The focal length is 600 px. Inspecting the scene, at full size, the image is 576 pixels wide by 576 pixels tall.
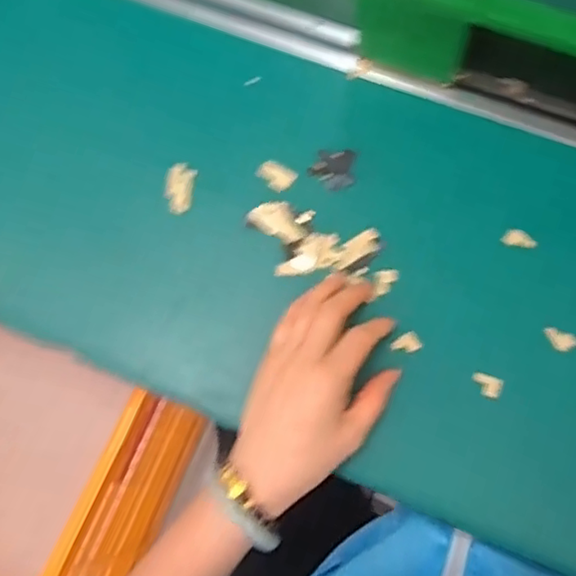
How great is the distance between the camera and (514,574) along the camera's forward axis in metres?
0.44

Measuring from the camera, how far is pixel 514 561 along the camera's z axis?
447 mm

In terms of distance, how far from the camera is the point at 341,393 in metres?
0.40

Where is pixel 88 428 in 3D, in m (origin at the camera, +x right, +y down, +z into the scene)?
(-0.340, 0.231, 1.156)

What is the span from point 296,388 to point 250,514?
0.249 ft

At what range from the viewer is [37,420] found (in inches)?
45.42

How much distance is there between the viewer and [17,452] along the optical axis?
1115 mm

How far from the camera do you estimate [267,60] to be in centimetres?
90.4

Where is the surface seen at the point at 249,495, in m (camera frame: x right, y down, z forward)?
(-0.020, 0.119, 0.391)

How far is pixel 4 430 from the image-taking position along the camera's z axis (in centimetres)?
113.3

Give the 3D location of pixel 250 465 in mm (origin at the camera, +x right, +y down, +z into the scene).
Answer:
(-20, 104, 398)

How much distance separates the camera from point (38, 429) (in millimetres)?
1143

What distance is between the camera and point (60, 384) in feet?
3.90

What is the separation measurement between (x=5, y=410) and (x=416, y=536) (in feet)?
2.95
